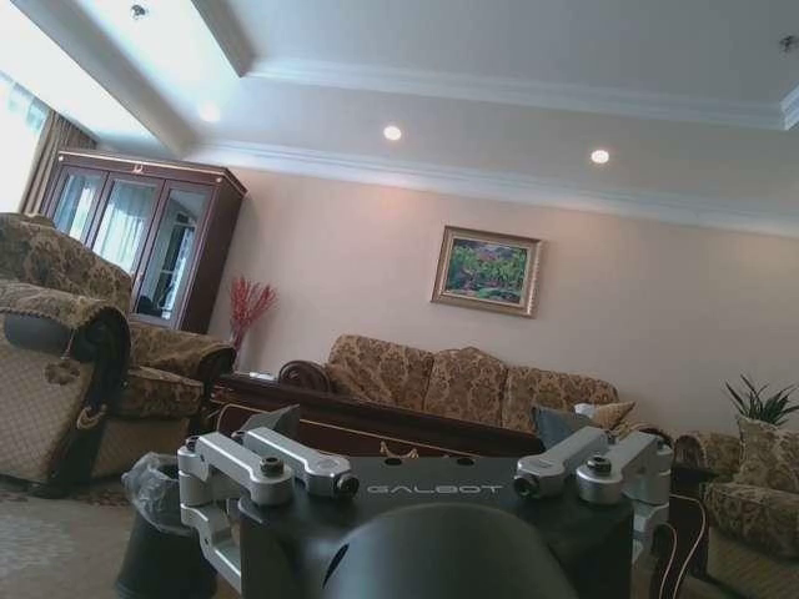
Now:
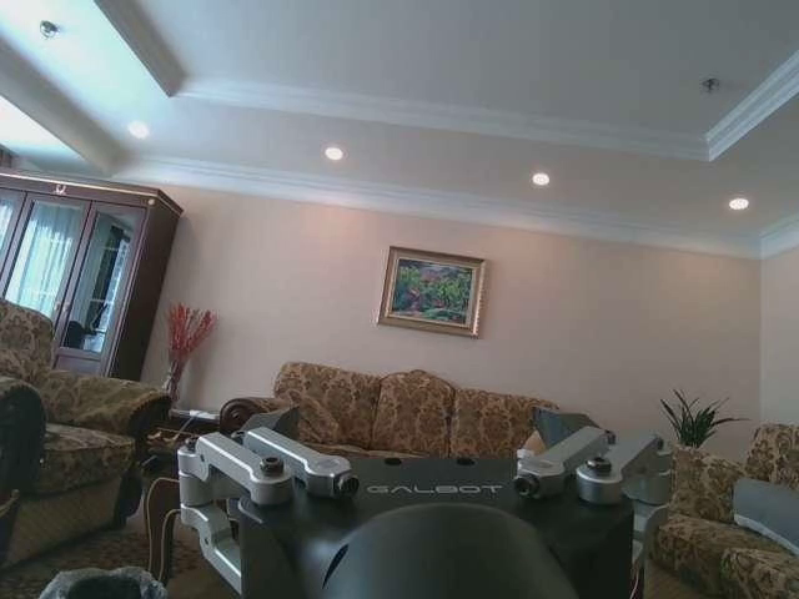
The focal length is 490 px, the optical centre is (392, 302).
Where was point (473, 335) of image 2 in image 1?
[527, 314]
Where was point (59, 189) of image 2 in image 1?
[137, 168]
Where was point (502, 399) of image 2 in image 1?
[556, 378]
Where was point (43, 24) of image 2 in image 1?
[133, 8]
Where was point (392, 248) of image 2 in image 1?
[447, 228]
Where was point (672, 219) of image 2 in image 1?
[740, 199]
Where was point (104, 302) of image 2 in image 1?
[172, 273]
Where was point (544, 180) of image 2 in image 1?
[604, 157]
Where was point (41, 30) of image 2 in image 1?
[131, 14]
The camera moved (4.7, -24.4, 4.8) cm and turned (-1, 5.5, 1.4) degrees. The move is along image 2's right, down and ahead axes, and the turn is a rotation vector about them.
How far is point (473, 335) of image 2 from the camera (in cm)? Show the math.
Match in image 1: (527, 314)
Lens distortion: small
Corrected for the turn = (527, 314) rotated by (1, -5.5, -1.4) degrees = (478, 303)
Disparity in y = 303 - 335 = -32 px
Pixels from centre = 303 - 302 = 1 px
Depth = (focal length · move down - pixels from centre · move ahead) / disparity = (490 · (-24.4) - 1 · 4.8) / (-32) = (-11956 - 4.8) / (-32) = -11960.8 / (-32) = 373.8 cm
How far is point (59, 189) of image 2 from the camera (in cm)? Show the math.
Match in image 1: (137, 168)
Lens distortion: small
Corrected for the turn = (137, 168) rotated by (1, -5.5, -1.4) degrees = (69, 158)
Disparity in y = 158 - 189 = -31 px
Pixels from centre = 158 - 302 = -144 px
Depth = (focal length · move down - pixels from centre · move ahead) / disparity = (490 · (-24.4) - (-144) · 4.8) / (-31) = (-11956 - (-691.2)) / (-31) = -11264.8 / (-31) = 363.4 cm
